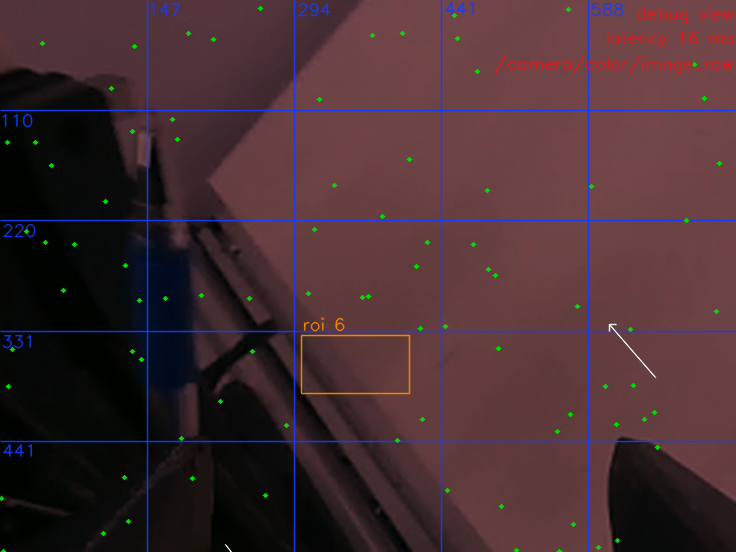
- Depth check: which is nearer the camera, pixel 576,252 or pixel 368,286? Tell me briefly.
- Pixel 576,252 is closer to the camera.
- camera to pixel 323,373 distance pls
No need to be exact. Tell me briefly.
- Estimated at 558 millimeters.
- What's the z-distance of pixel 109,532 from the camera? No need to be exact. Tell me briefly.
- It's roughly 106 millimeters from the lens.
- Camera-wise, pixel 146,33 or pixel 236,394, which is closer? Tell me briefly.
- The nearer one is pixel 236,394.
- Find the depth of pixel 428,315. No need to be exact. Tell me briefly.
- That's 523 millimeters.
